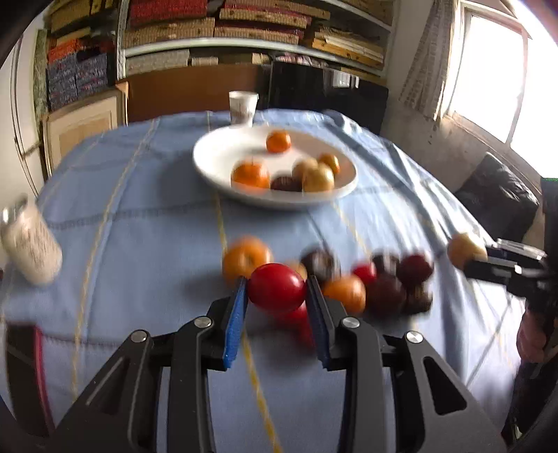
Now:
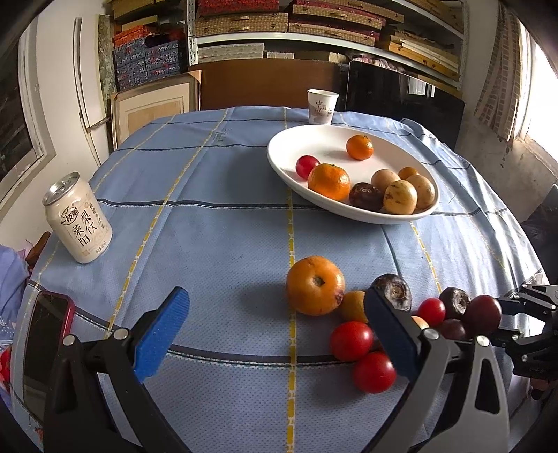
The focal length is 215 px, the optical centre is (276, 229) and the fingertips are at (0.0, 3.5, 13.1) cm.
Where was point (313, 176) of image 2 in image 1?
[234, 175]
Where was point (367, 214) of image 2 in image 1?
[288, 200]
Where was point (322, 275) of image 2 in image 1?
[251, 255]
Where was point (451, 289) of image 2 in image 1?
[378, 251]
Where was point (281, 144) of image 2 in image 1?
[204, 148]
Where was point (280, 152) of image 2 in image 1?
[204, 156]
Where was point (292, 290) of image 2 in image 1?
[227, 271]
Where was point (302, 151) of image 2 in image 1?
[225, 152]
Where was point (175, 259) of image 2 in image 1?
[123, 264]
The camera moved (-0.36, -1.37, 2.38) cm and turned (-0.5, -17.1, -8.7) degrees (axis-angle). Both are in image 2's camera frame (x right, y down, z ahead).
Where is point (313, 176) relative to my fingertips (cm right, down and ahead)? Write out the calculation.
Same point in image 1: (234, 175)
Lens distortion: small
Without the rotation = (234, 175) rotated by (0.5, 17.1, 8.7) degrees = (307, 173)
Parallax in x = 307 − 313 = -6 px, too small to triangulate
Estimated depth ≈ 21.8 cm
Right of the camera ≈ 3.9 cm
Down from the camera ≈ -5.5 cm
From the fingertips = (right, down, depth) − fingertips = (3.9, -5.5, 21.8) − (0.0, 3.5, 13.1) = (3.9, -9.0, 8.7) cm
Would the fingertips close on that exact spot? no
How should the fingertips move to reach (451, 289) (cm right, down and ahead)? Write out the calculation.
Same point in image 1: (378, 251)
Lens distortion: too large to triangulate
Estimated depth ≈ 14.8 cm
Right of the camera ≈ 16.8 cm
Down from the camera ≈ 5.7 cm
From the fingertips = (right, down, depth) − fingertips = (16.8, 5.7, 14.8) − (0.0, 3.5, 13.1) = (16.8, 2.2, 1.7) cm
Would the fingertips close on that exact spot? no
